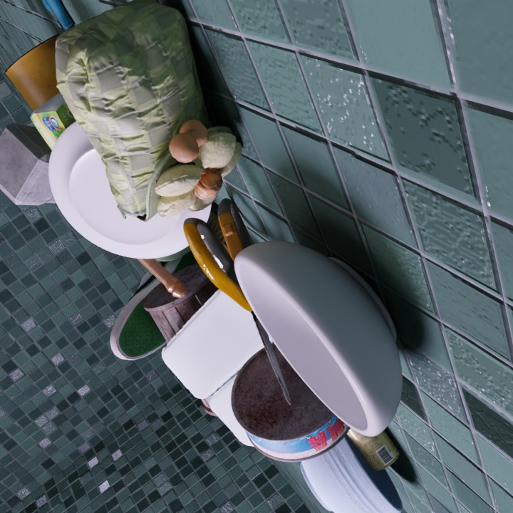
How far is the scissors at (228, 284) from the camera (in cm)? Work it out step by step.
Edge pixels: (205, 222), (289, 404)
Actual size across the line of sight: about 19.6 cm
Apparent size = sqrt((289 - 205)^2 + (404 - 222)^2) = 200 px
Focal length: about 650 px
Distance = focal length * actual size / apparent size = 650 * 19.6 / 200 = 63.7 cm
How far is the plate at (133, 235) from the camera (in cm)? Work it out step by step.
Edge pixels: (49, 159), (186, 248)
Actual size across the line of sight: about 18.3 cm
Apparent size = sqrt((186 - 49)^2 + (248 - 159)^2) = 163 px
Distance = focal length * actual size / apparent size = 650 * 18.3 / 163 = 73.0 cm
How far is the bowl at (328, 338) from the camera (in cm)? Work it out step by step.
Edge pixels: (244, 248), (387, 427)
Actual size across the line of sight: about 18.3 cm
Apparent size = sqrt((387 - 244)^2 + (427 - 248)^2) = 229 px
Distance = focal length * actual size / apparent size = 650 * 18.3 / 229 = 51.9 cm
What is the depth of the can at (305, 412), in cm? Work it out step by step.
Edge pixels: (242, 366), (321, 453)
Actual size across the line of sight: about 12.7 cm
Apparent size = sqrt((321 - 242)^2 + (453 - 366)^2) = 118 px
Distance = focal length * actual size / apparent size = 650 * 12.7 / 118 = 70.0 cm
